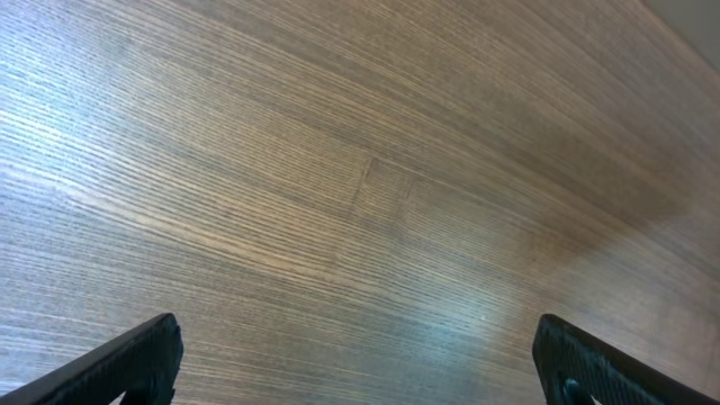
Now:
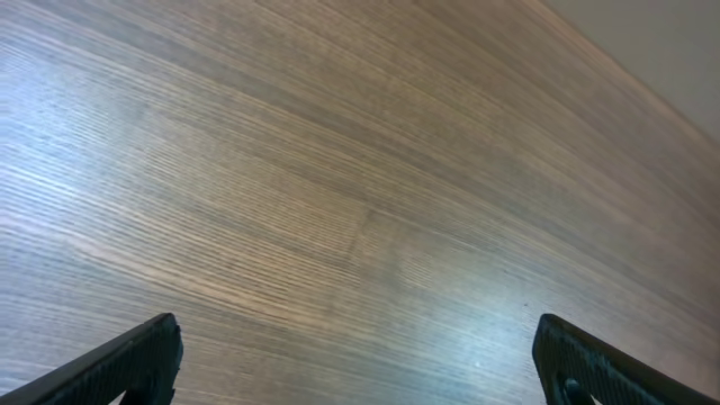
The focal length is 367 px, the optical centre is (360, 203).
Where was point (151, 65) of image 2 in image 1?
out of view
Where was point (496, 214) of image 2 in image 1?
[506, 165]
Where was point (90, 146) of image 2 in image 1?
[71, 86]
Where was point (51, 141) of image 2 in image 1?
[26, 78]
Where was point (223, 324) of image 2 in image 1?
[222, 274]
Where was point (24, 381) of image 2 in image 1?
[21, 328]
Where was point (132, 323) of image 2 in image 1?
[127, 272]
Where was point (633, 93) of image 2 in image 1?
[659, 37]
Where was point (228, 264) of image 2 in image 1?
[225, 213]
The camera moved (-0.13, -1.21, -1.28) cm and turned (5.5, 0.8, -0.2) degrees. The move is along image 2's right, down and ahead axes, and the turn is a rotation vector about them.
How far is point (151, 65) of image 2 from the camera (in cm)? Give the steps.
In image 1: out of view, so can't triangulate
Estimated depth: about 23.2 cm
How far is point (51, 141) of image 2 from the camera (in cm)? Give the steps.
In image 1: (26, 78)
Lens distortion: small
With the camera's turn undone = (26, 78) rotated by (-5.5, -0.8, 0.2) degrees = (26, 114)
Shift in y = 114 - 141 = -27 px
Pixels from centre = 114 - 203 = -89 px
Depth = (focal length * move down - pixels from centre * move ahead) / shift = (367 * (-1.21) - (-89) * (-1.28)) / (-27) = (-444.07 - 113.92) / (-27) = -557.99 / (-27) = 20.7 cm
